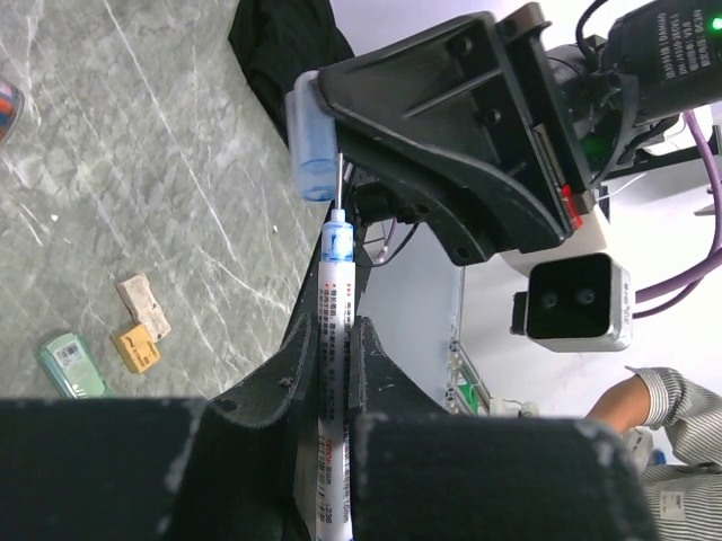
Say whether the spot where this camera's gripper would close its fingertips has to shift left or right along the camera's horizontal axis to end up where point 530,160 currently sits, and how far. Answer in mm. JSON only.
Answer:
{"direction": "right", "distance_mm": 77}

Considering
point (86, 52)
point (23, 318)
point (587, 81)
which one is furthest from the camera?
point (86, 52)

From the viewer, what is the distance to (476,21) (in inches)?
6.64

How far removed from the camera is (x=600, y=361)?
1472 mm

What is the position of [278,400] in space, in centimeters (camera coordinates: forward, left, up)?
(7.8, 1.4, -2.3)

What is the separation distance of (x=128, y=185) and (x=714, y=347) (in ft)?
4.995

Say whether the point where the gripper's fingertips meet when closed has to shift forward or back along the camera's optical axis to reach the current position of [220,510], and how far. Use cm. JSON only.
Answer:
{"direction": "back", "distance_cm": 11.2}

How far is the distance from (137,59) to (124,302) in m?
0.220

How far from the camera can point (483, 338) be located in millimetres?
1498

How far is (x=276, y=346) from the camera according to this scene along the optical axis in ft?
1.623

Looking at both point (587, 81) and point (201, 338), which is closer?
point (587, 81)

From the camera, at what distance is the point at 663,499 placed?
82.6 cm

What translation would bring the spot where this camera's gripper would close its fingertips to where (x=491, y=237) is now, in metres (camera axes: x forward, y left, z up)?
(0.067, -0.070, 0.035)

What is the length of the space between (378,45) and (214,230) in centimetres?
53.1

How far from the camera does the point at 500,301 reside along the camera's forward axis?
138.8 cm

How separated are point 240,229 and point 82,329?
196 millimetres

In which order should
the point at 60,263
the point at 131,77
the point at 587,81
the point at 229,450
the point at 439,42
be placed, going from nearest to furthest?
the point at 229,450, the point at 439,42, the point at 587,81, the point at 60,263, the point at 131,77

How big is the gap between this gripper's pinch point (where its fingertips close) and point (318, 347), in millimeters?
39

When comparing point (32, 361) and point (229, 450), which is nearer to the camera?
point (229, 450)

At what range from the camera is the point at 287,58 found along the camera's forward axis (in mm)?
532

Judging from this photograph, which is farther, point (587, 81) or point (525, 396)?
point (525, 396)

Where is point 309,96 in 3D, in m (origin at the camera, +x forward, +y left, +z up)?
(0.143, 0.016, 0.057)

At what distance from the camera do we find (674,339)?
130.3 cm

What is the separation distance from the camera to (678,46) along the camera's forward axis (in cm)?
19.6

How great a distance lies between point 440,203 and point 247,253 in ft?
1.059

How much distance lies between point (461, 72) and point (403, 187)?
52mm

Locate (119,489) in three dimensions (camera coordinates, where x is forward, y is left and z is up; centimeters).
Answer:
(3.0, 1.7, -1.5)
